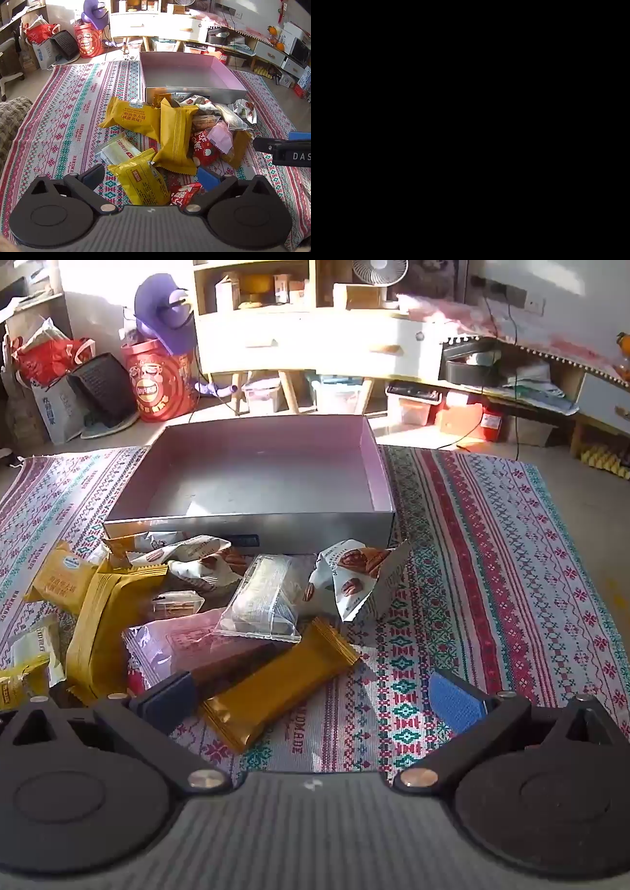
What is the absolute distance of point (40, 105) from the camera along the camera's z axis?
0.972 ft

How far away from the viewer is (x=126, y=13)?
0.808 metres

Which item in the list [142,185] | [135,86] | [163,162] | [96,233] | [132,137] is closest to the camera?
[96,233]

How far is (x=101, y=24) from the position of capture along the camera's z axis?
3.035 feet

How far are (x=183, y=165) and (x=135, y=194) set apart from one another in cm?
8.1

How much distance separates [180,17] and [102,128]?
109.0cm

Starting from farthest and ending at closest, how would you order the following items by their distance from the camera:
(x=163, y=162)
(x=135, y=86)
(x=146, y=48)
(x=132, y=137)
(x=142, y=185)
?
(x=146, y=48), (x=135, y=86), (x=132, y=137), (x=163, y=162), (x=142, y=185)

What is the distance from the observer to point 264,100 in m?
0.357

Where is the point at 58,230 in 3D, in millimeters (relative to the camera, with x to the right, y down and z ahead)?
(-34, 36, 35)

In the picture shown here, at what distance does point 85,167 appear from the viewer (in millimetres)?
213

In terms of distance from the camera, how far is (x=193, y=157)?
21.2 cm

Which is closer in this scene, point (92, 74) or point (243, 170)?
point (243, 170)

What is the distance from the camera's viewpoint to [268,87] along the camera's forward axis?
40.9 centimetres

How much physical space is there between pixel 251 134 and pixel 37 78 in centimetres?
158.6

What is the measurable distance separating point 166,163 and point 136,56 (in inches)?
46.06

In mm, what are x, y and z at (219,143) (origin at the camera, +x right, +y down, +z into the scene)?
(96, 15, 189)

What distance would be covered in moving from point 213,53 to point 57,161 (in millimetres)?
1352

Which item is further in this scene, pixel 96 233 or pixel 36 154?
pixel 36 154

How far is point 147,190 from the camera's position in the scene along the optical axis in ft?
0.534

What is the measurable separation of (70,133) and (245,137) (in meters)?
0.344

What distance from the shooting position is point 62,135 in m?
0.248

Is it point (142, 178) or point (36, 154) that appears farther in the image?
point (36, 154)

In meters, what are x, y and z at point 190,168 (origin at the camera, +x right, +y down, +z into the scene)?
(0.058, 0.053, 0.205)
